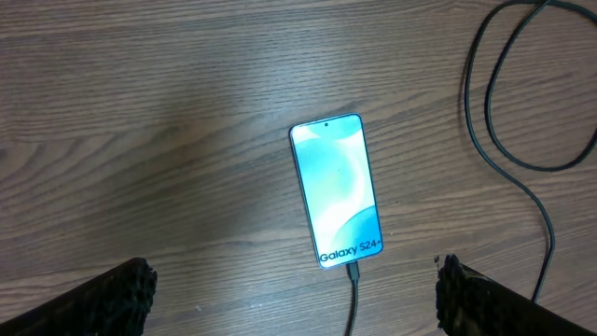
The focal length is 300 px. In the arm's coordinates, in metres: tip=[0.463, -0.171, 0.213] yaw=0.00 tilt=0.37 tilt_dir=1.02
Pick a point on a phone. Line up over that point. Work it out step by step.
Phone: at (328, 139)
Going straight down, the gripper lands at: (255, 172)
Error right in the picture ~ 0.073 m
Error up in the picture ~ 0.034 m
Picture right, in the arm's axes = (cos(yaw), sin(yaw)) = (cos(0.00), sin(0.00)) = (1.000, 0.000)
Picture up, in the arm's axes = (-sin(yaw), cos(yaw)) = (0.000, 1.000)
Move = error right * picture right + error up * picture up = 0.073 * (1.000, 0.000) + 0.034 * (0.000, 1.000) = (0.073, 0.034) m
Goal = tip + move = (0.463, -0.171) + (0.073, 0.034) = (0.536, -0.137) m
Distance to move = sqrt(0.073**2 + 0.034**2) = 0.081 m
Lined up to begin with (within 0.02 m)? 0.081 >= 0.02, so no
